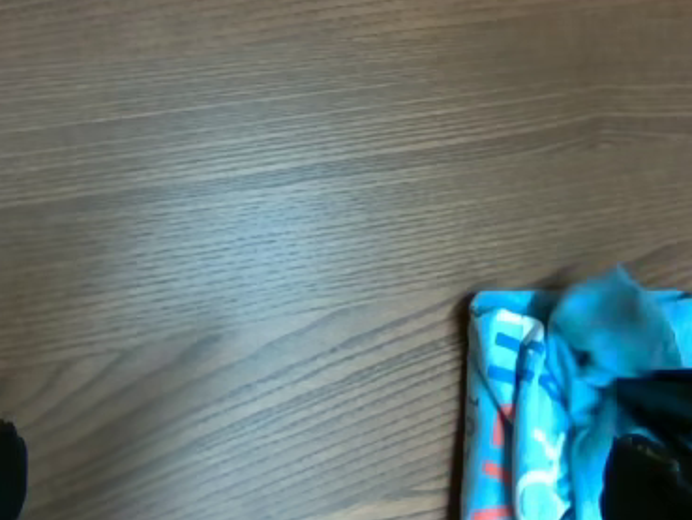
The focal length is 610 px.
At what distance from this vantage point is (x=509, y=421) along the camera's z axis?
0.380m

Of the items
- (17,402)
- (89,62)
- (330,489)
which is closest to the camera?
(17,402)

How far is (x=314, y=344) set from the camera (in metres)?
0.379

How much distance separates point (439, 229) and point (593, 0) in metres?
0.224

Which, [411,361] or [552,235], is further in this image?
[552,235]

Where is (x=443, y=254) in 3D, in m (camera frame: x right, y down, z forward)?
(0.065, -0.004, 0.411)

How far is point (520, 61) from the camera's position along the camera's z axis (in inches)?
17.34

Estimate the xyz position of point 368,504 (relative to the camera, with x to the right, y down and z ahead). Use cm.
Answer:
(1.4, 15.1, 38.3)

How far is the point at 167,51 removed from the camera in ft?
1.191

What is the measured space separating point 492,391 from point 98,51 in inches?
12.37

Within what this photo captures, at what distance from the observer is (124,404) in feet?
1.125

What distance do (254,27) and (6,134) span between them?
16.1cm

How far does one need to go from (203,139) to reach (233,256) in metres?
0.073

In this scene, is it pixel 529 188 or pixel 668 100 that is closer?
pixel 529 188

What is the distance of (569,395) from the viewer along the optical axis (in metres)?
0.386

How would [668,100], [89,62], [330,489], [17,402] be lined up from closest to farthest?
[17,402], [89,62], [330,489], [668,100]

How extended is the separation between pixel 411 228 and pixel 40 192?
228mm

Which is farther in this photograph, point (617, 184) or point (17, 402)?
point (617, 184)

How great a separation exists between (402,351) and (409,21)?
223 millimetres

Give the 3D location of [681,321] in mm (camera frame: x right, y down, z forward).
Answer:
(235, 43, 437)

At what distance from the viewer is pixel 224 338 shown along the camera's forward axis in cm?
36.3

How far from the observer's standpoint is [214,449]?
0.357 meters

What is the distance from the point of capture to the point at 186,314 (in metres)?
0.357
